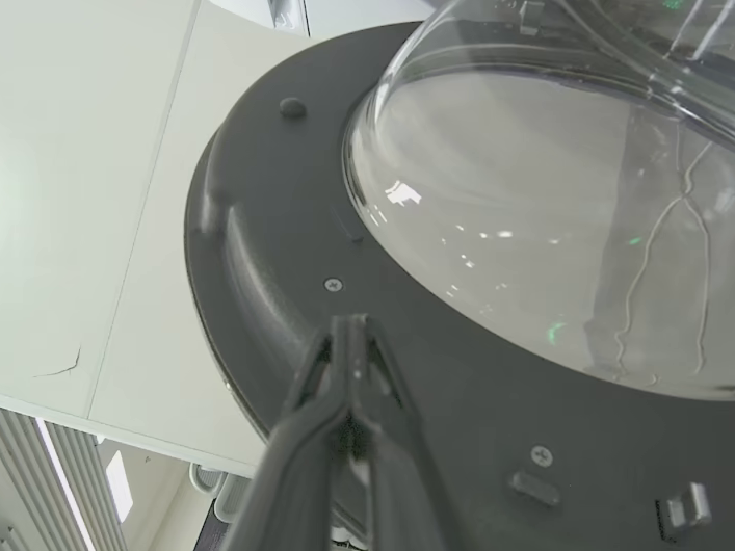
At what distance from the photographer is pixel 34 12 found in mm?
1319

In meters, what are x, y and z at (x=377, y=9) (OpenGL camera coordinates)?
(0.009, 0.256, -0.506)

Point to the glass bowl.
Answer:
(615, 194)

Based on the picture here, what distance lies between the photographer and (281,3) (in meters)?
0.524

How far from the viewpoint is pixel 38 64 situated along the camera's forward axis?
127.7cm

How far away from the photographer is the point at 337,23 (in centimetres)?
52.9

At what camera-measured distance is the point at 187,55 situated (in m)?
1.277

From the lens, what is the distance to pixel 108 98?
1.201 m

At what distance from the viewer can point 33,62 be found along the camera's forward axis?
1.283 meters

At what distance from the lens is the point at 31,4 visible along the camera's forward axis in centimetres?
132.3
